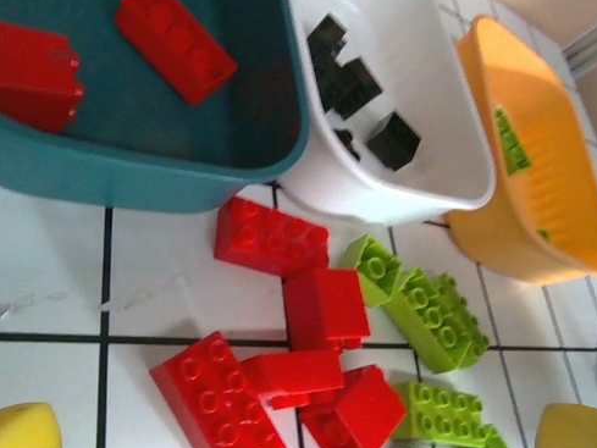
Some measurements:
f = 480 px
Scanning the photo from its left edge to its right, does the centre come before or after the teal tray at pixel (184, 173)?
after
As the camera sees it, are both 'the gripper isn't left of the lime eight-stud brick at pixel (442, 415)' and 'the lime eight-stud brick at pixel (442, 415) isn't right of the gripper' true?
no
Which vertical rule-of-thirds line is the teal tray at pixel (184, 173) farther from: left or right?
right
